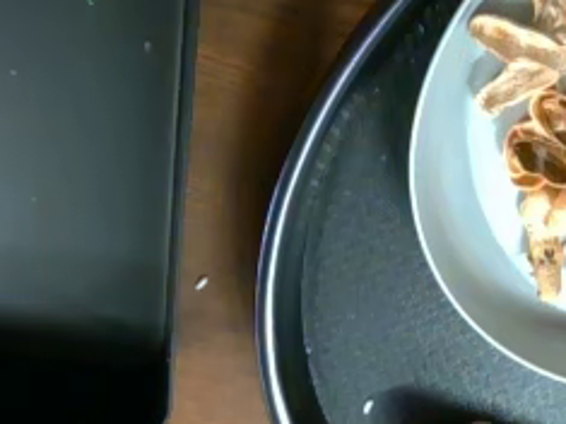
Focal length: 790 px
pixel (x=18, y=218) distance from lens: 0.282m
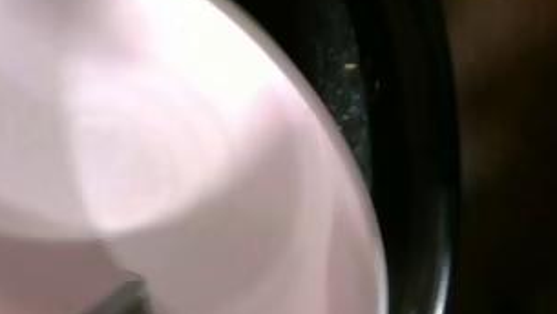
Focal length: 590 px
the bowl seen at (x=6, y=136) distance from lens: 0.142m
